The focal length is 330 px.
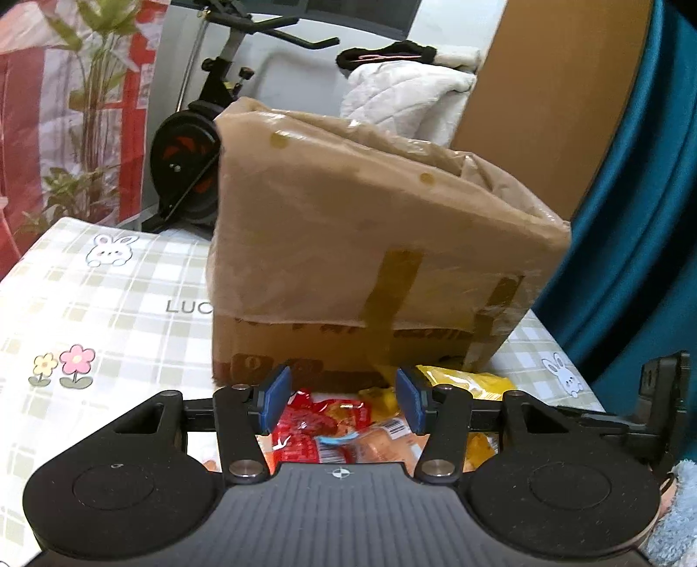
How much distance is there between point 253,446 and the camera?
0.068 metres

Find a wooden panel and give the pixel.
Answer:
(558, 87)

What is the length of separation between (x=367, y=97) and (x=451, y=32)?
62.2 centimetres

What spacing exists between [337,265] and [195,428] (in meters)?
0.136

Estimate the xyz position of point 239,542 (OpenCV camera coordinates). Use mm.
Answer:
(-17, 38, 37)

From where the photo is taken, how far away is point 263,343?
237 mm

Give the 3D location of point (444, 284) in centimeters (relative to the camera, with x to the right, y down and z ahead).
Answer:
(6.8, -0.5, 22.1)

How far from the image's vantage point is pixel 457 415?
0.271 ft

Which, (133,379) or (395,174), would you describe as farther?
(133,379)

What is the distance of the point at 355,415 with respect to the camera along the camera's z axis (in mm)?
257

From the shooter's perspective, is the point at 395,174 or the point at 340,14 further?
the point at 340,14

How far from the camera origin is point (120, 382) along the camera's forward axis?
0.747 ft

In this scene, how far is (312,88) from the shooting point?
1.138m

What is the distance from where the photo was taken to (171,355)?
271 millimetres

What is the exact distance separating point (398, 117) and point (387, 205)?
24.99 inches

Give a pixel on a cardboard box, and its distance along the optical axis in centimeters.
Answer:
(375,244), 19.5 centimeters

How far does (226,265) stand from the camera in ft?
0.638

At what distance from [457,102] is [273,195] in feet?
2.425

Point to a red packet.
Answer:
(305, 430)

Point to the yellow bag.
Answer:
(462, 382)

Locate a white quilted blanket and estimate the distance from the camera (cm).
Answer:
[405,100], 67.3 cm

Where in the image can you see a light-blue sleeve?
(680, 515)

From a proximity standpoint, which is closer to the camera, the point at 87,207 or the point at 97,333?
the point at 97,333
